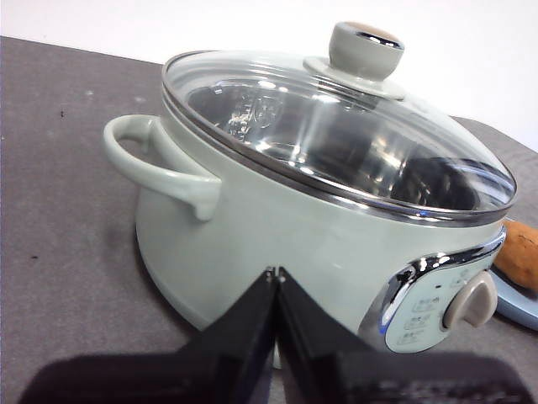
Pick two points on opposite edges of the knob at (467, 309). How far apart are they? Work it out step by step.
True span ≈ 3.7 cm
Endpoints: (450, 327), (494, 284)
Span in the image = √((494 - 450)² + (327 - 284)²) = 62 px
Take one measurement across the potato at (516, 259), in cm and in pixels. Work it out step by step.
True span ≈ 6.5 cm
Endpoints: (516, 221), (516, 283)
Span in the image = 283 - 221 = 62 px
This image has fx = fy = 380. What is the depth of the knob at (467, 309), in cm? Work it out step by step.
Depth = focal length × true span / span in the image = 380 × 3.7 / 62 = 22.7 cm
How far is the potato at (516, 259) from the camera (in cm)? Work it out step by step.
Depth = focal length × true span / span in the image = 380 × 6.5 / 62 = 39.8 cm
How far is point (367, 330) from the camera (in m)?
0.205
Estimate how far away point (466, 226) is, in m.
0.195
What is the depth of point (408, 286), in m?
0.196
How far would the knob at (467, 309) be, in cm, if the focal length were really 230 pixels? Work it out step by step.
Depth = focal length × true span / span in the image = 230 × 3.7 / 62 = 13.7 cm
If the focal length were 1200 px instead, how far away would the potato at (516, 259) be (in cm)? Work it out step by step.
Depth = focal length × true span / span in the image = 1200 × 6.5 / 62 = 125.8 cm
